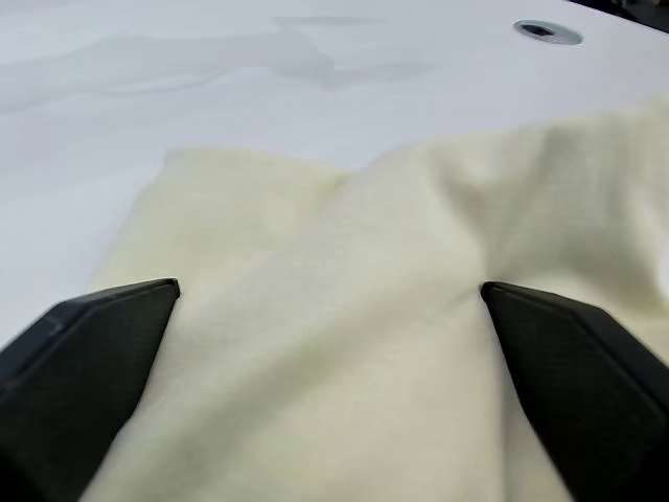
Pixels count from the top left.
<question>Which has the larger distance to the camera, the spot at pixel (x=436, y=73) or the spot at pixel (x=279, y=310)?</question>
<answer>spot at pixel (x=436, y=73)</answer>
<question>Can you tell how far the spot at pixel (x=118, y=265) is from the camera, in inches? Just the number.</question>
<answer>4.1</answer>
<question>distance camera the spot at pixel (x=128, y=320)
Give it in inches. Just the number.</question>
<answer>3.0</answer>
